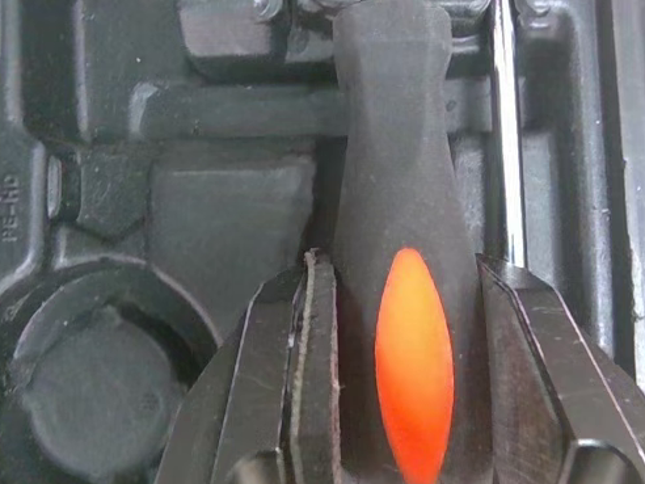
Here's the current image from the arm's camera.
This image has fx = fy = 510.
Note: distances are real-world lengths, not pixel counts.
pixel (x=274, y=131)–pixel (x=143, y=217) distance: 1.3 inches
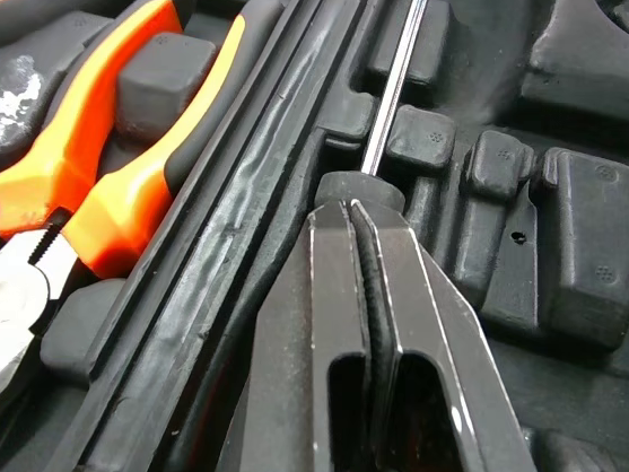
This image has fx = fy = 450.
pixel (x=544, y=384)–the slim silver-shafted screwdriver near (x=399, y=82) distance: 3.5 inches
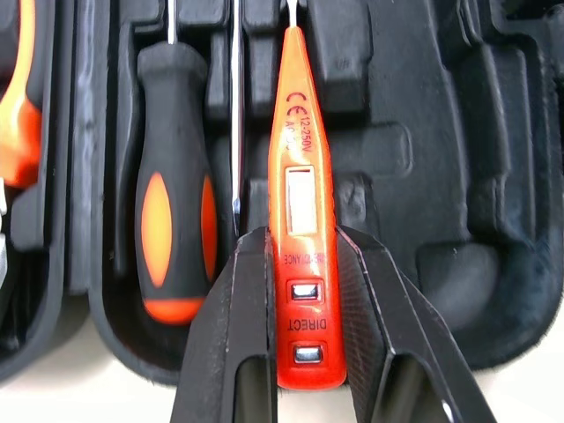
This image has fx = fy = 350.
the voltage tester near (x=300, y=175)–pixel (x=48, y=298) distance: 3.4 inches
